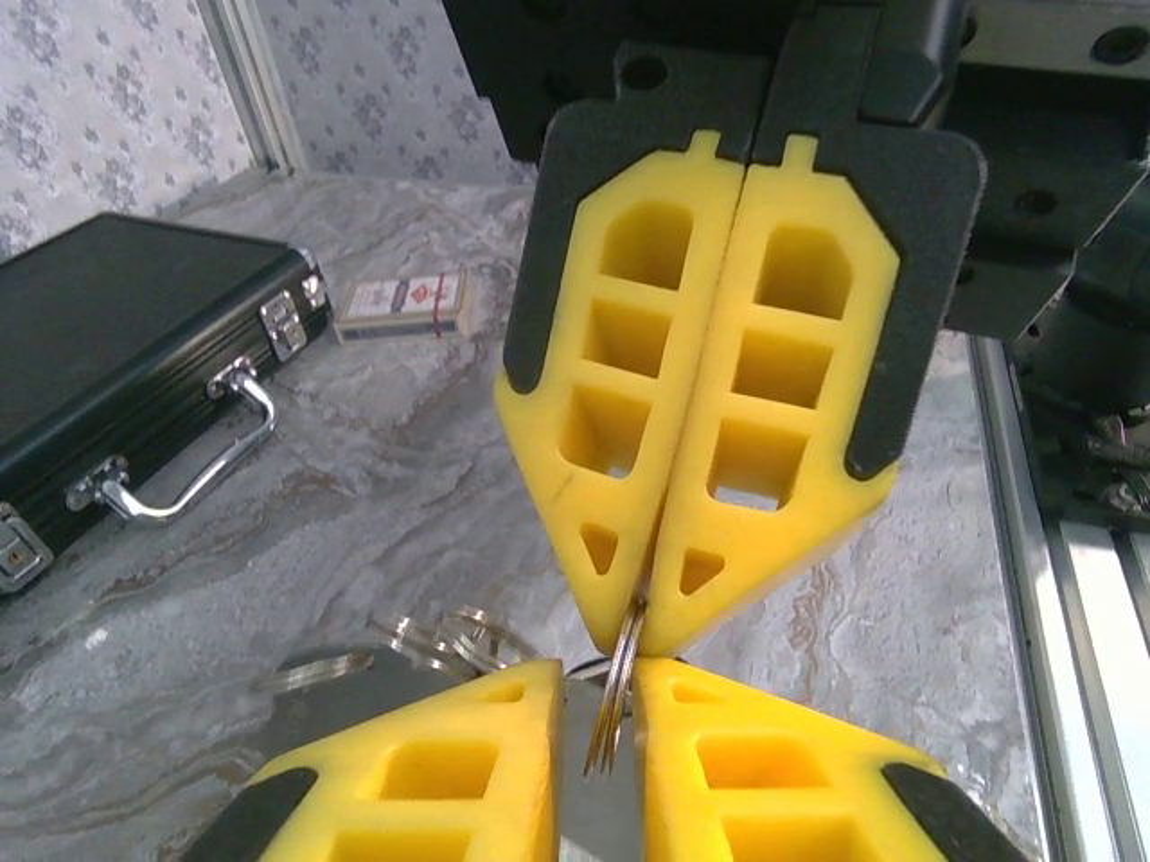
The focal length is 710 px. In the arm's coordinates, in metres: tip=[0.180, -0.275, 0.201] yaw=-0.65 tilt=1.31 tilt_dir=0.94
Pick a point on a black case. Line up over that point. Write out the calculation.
Black case: pixel (126, 313)
Spot straight below the gripper: (593, 697)
Gap right in the image ≈ -0.283 m
Gap up in the image ≈ 0.309 m
Image right, in the arm's axes = (cos(yaw), sin(yaw)) = (cos(-0.65), sin(-0.65)) = (0.796, -0.605)
Image up, in the arm's axes = (-sin(yaw), cos(yaw)) = (0.605, 0.796)
Move = gap right × image right + gap up × image up = -0.283 × (0.796, -0.605) + 0.309 × (0.605, 0.796) = (-0.038, 0.417) m
New position = tip + move = (0.180, -0.275) + (-0.038, 0.417) = (0.142, 0.142) m
Length of the move = √((-0.038)² + 0.417²) = 0.419 m
Already lined up (within 0.02 m)? 0.419 ≥ 0.02, so no
